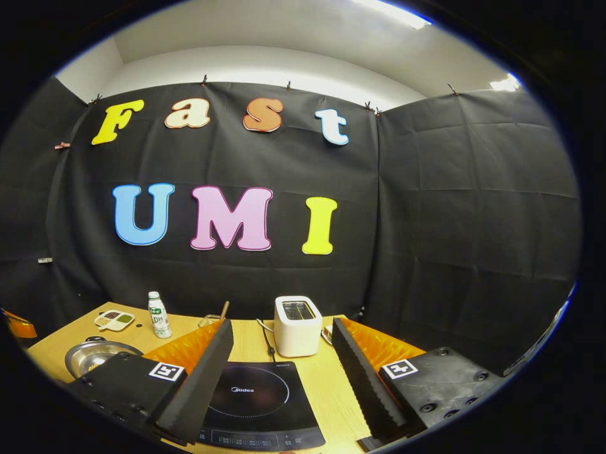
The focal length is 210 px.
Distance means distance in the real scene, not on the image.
est. distance point column 302, row 139 to point column 377, row 183: 0.54 m
est. distance point column 194, row 227 to point column 313, row 179: 0.64 m
est. distance point column 183, row 232 to point column 259, row 270: 0.42 m
point column 302, row 139 camera range: 1.02 m
far object point column 313, row 179 vs point column 183, row 232: point column 313, row 179
nearest pick (point column 377, row 183, point column 259, row 270): point column 259, row 270
point column 322, row 220 vs point column 194, row 227 farther: point column 322, row 220
